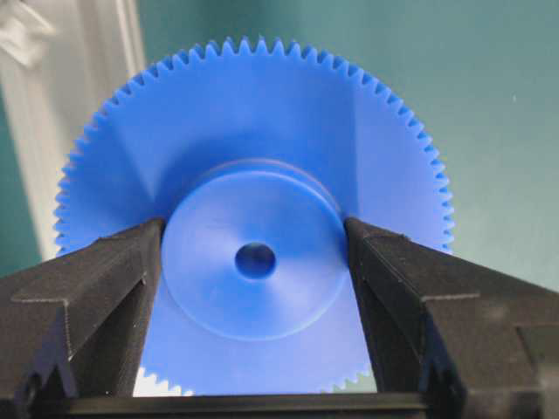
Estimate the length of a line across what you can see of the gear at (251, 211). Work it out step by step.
Real size: about 11.4 cm
Edge pixels: (146, 370), (350, 64)
Apparent size = sqrt((350 - 146)^2 + (370 - 64)^2) = 368 px
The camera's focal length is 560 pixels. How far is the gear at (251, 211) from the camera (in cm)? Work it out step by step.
Distance from the camera = focal length * real size / apparent size = 560 * 11.4 / 368 = 17.3 cm
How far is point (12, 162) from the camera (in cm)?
29.5
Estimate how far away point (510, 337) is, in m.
0.088
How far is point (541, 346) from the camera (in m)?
0.088
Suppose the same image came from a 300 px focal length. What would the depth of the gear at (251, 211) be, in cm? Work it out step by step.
Distance from the camera = focal length * real size / apparent size = 300 * 11.4 / 368 = 9.3 cm
